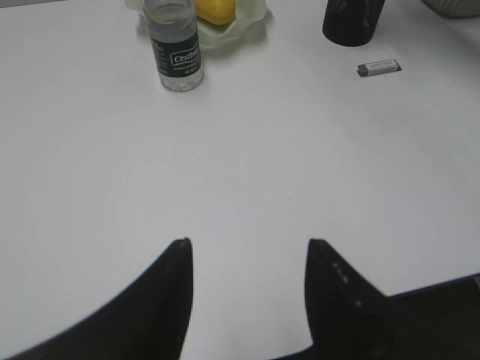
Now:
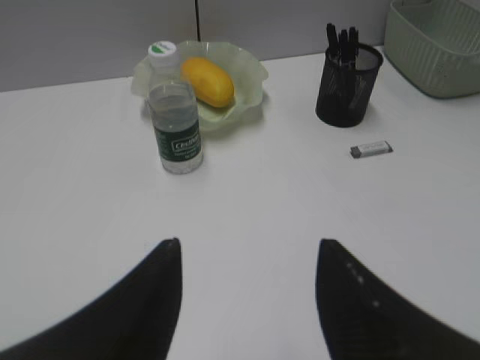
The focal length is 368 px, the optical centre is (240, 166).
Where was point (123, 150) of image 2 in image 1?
[119, 67]
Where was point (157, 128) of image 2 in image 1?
[154, 39]
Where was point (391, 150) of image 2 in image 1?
[399, 69]
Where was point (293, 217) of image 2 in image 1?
[296, 135]
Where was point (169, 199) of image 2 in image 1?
[169, 117]
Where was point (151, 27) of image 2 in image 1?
out of view
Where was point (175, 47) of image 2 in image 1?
out of view
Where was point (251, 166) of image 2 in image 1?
[253, 85]
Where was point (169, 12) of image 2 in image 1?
out of view
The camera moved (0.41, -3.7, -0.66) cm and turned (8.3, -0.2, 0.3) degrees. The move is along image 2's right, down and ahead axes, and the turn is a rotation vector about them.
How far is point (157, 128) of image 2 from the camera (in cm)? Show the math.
In image 1: (154, 39)
Lens distortion: small
With the camera's turn undone = (154, 39) rotated by (-8.3, 0.2, -0.3) degrees = (158, 97)
Parallax in y = 97 - 128 = -31 px
Pixels from centre = 97 - 166 = -69 px
Depth = (focal length * move down - pixels from centre * move ahead) / parallax = (368 * (-3.7) - (-69) * (-0.66)) / (-31) = (-1361.6 - 45.54) / (-31) = -1407.14 / (-31) = 45.4 cm
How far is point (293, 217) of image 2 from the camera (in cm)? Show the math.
In image 1: (296, 135)
Lens distortion: small
With the camera's turn undone = (296, 135) rotated by (-8.3, 0.2, -0.3) degrees = (297, 188)
Parallax in y = 188 - 217 = -29 px
Pixels from centre = 188 - 166 = 22 px
Depth = (focal length * move down - pixels from centre * move ahead) / parallax = (368 * (-3.7) - 22 * (-0.66)) / (-29) = (-1361.6 - (-14.52)) / (-29) = -1347.08 / (-29) = 46.5 cm
